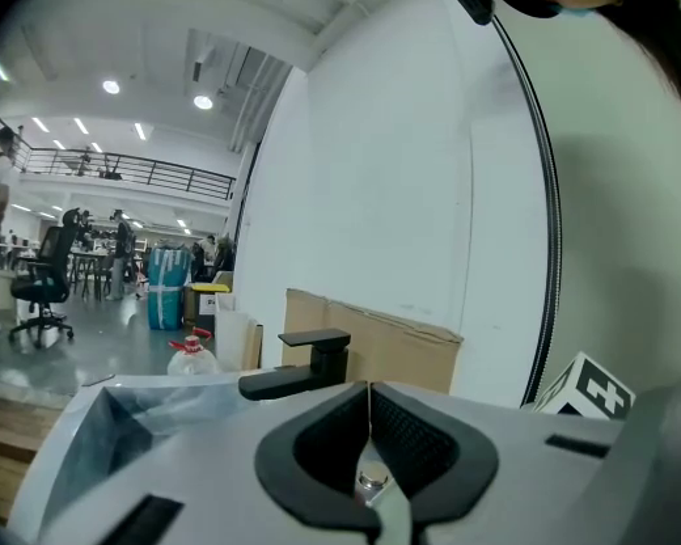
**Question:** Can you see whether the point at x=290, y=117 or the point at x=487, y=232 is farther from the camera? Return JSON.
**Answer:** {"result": "point at x=290, y=117"}

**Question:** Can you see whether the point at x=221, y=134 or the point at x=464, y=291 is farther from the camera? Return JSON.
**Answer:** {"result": "point at x=221, y=134"}

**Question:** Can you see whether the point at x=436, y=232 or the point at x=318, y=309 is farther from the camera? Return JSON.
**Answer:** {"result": "point at x=318, y=309"}

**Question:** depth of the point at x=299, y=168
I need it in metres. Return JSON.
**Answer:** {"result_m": 0.845}

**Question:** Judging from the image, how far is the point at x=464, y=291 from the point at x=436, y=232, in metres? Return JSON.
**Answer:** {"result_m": 0.097}

